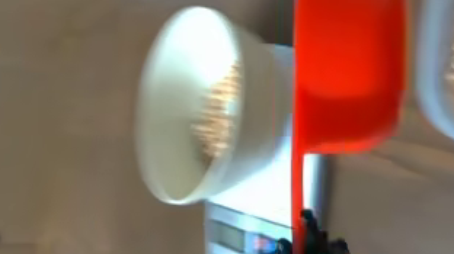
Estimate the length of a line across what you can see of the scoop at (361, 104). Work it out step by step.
True size ≈ 2.6 cm
Opposite edges: (294, 103), (399, 105)
Apparent size = √((399 - 294)² + (105 - 103)²) = 105 px
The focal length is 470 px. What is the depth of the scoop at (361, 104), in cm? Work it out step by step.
Distance from the camera = focal length × true size / apparent size = 470 × 2.6 / 105 = 11.6 cm
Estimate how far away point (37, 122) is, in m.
1.024
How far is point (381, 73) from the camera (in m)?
0.113
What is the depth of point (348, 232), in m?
0.378
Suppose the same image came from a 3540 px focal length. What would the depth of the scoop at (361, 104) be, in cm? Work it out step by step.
Distance from the camera = focal length × true size / apparent size = 3540 × 2.6 / 105 = 87.7 cm
